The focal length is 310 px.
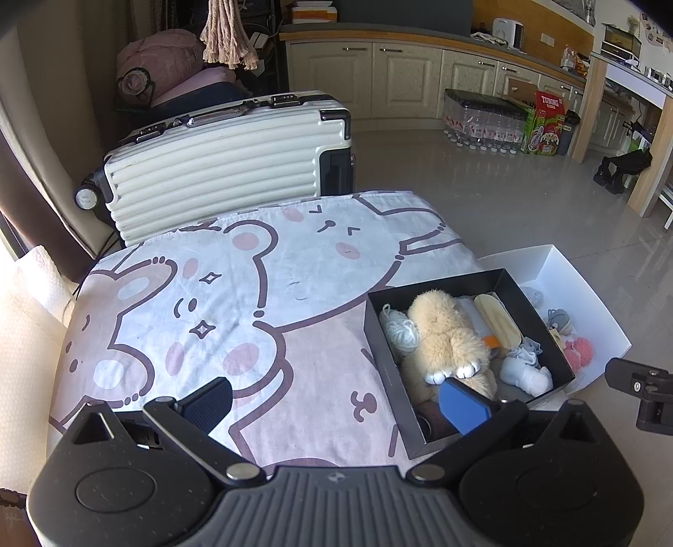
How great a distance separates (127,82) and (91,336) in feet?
1.851

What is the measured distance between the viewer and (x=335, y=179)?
23.20 inches

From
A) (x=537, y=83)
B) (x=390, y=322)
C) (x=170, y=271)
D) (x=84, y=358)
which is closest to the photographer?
(x=390, y=322)

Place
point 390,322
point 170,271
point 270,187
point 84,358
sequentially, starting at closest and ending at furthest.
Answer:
1. point 390,322
2. point 84,358
3. point 170,271
4. point 270,187

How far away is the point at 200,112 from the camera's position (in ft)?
1.711

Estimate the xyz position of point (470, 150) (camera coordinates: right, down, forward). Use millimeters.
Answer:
(620, -737, 1236)

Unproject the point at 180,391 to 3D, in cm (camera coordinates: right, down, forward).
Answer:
(-19.5, 10.3, 35.0)

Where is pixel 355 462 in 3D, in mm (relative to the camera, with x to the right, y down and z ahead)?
(19, 159, 301)

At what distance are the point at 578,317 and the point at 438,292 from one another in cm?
48.1

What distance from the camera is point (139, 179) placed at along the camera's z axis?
44.9 centimetres

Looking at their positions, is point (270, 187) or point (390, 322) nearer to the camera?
point (390, 322)

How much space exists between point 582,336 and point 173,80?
112.7cm

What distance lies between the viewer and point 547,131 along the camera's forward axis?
3.792ft

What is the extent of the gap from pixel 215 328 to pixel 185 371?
0.074 m

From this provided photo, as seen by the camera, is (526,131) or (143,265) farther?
(526,131)

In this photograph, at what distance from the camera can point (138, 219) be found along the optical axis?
19.91 inches

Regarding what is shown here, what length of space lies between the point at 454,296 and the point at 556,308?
42.3 centimetres

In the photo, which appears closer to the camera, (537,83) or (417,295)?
(417,295)

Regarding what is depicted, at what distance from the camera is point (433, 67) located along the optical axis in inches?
42.59

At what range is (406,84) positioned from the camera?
1.143 meters

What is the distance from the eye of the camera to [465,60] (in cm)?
105.6

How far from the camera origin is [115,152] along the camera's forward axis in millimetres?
438

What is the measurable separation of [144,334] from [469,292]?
46.6 cm
